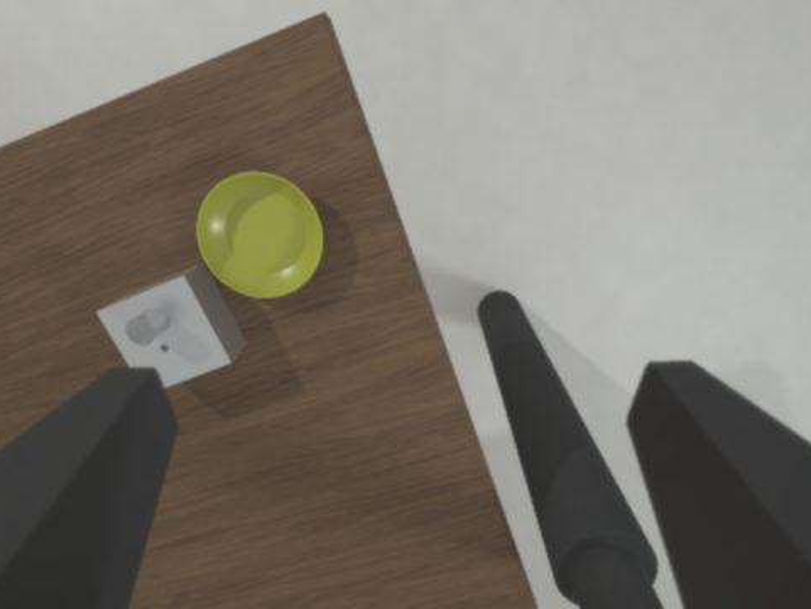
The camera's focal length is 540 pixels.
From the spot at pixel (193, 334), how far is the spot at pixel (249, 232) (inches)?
3.4
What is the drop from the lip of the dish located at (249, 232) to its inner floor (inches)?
0.6
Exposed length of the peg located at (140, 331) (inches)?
0.9
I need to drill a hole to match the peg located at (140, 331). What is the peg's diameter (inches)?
0.8
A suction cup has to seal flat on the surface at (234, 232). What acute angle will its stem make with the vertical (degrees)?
1
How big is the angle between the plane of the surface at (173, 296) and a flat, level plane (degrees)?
0
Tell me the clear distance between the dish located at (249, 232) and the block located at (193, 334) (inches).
0.4
